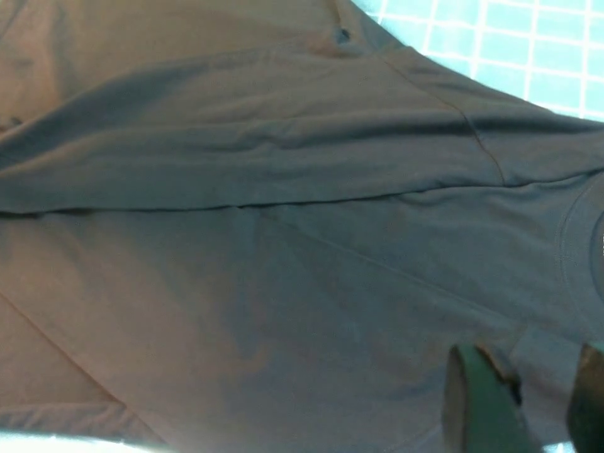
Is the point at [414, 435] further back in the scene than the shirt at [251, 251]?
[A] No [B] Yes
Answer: [A]
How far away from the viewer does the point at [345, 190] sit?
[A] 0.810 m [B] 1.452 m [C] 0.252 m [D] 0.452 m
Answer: [D]
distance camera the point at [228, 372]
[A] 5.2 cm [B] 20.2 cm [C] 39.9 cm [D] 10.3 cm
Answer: [C]
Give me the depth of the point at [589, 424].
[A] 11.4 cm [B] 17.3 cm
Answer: [A]
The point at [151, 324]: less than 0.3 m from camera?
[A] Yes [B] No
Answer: [B]
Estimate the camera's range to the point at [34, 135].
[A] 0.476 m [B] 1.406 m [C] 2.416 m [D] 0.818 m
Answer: [A]
